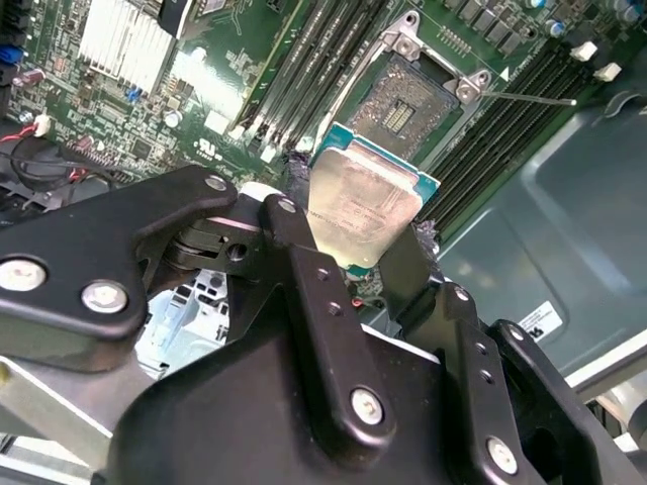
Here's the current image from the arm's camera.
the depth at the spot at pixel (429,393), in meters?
Approximately 0.08 meters.
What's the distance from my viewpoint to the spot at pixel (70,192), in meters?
About 0.28 meters from the camera.
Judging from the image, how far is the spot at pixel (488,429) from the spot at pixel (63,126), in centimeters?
It's about 30 centimeters.
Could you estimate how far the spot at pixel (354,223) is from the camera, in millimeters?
150 millimeters.
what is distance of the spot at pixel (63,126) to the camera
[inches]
Close to 10 inches.
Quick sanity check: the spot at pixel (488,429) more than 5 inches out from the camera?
no
